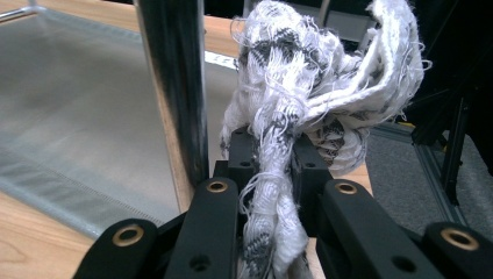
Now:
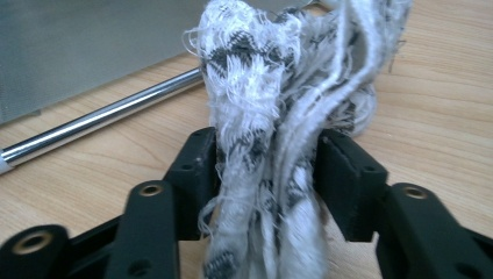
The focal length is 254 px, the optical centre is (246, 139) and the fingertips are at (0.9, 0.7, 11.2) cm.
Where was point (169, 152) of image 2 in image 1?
[31, 246]
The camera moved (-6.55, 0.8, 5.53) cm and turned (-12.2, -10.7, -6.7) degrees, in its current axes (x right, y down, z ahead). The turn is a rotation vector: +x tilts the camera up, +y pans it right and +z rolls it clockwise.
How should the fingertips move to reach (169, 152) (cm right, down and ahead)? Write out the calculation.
Match in image 1: (31, 246)
Lens distortion: small
With the camera's turn undone = (31, 246) rotated by (12.2, 10.7, 6.7) degrees = (104, 159)
Disparity in x = 104 - 169 = -65 px
Pixels from centre = 104 - 246 = -142 px
Depth = (focal length · move right - pixels from centre · move ahead) / disparity = (254 · (-6.55) - (-142) · 5.53) / (-65) = (-1663.7 - (-785.26)) / (-65) = -878.44 / (-65) = 13.5 cm
Right of the camera = (x - centre x) · depth / focal length = (169 - 246) · 13.5 / 254 = -4.1 cm
Down from the camera = (y - centre y) · depth / focal length = (152 - 139) · 13.5 / 254 = 0.7 cm
From the fingertips = (right, down, depth) - fingertips = (-4.1, 0.7, 13.5) - (0.9, 0.7, 11.2) = (-5.0, 0.0, 2.3) cm
Would the fingertips close on that exact spot? no
